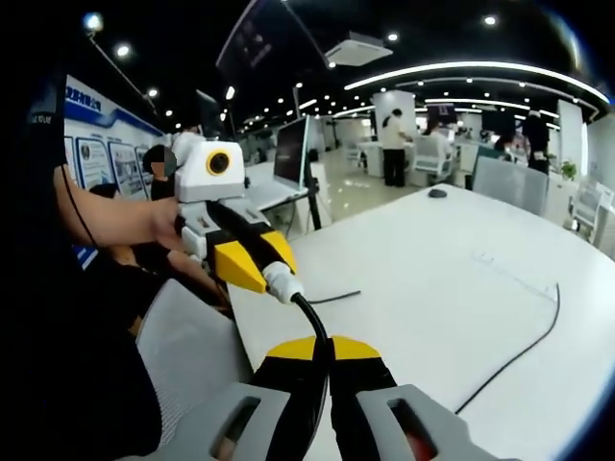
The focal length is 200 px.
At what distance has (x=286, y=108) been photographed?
15.650ft

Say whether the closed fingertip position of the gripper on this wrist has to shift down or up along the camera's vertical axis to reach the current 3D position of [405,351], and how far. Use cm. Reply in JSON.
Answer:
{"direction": "down", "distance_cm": 12.1}

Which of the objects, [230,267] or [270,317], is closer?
[230,267]

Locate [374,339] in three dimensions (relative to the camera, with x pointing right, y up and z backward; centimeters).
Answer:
(9.8, -17.1, -30.9)

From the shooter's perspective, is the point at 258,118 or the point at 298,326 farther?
the point at 258,118

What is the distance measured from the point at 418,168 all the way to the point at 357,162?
2.201m

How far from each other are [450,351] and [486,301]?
0.157 m

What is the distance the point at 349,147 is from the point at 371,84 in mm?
2212

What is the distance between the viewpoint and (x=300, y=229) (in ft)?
7.775

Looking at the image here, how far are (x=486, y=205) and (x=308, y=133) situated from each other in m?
0.841

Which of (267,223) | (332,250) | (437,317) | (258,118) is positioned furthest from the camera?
(258,118)

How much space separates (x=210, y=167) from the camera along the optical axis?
0.176 meters

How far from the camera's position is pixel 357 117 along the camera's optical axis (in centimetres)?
511.0

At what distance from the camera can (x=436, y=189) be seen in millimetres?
867

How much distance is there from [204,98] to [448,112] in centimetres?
355.8

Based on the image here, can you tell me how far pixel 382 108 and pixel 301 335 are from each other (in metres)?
6.207

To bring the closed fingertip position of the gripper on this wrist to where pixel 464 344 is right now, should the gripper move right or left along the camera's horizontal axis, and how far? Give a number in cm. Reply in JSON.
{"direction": "right", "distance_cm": 24.8}

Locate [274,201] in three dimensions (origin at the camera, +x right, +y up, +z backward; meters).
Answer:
(-0.129, 0.116, -0.601)

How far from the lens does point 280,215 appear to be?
8.766 feet

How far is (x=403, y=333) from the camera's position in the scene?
1.001 ft

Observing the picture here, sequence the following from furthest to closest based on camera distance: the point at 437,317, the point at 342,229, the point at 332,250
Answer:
the point at 342,229
the point at 332,250
the point at 437,317

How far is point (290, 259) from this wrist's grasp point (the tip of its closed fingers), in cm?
6.0

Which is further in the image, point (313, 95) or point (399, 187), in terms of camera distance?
point (313, 95)

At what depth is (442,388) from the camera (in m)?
0.195

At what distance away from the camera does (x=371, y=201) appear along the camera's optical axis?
3.085 meters

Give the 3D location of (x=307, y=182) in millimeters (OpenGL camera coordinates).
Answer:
(-37, 211, -743)

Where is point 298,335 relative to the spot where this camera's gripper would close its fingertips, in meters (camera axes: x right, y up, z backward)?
(-0.038, -0.114, -0.217)
